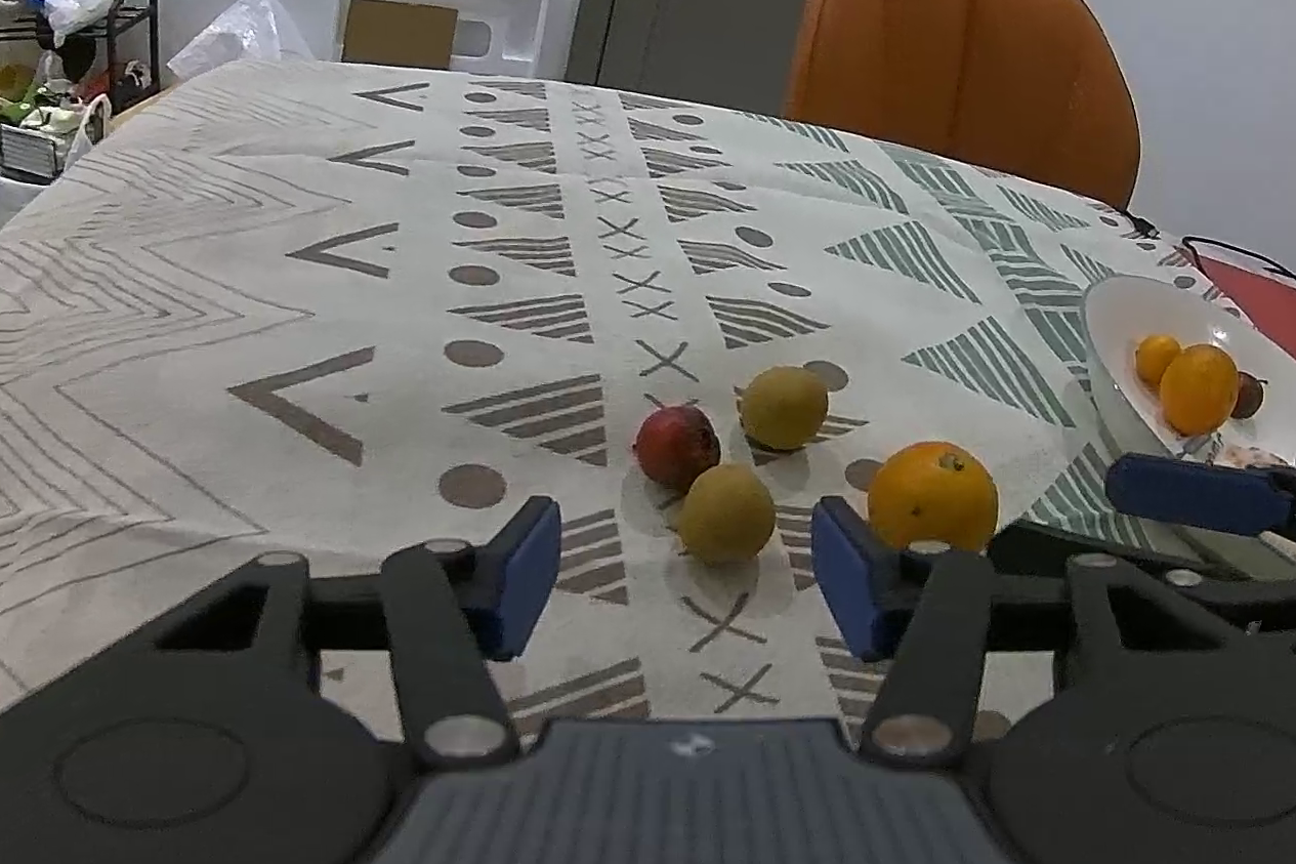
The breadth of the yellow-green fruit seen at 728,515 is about 2.5cm.
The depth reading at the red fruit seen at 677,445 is 21.0cm.
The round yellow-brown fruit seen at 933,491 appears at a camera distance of 20.4cm.
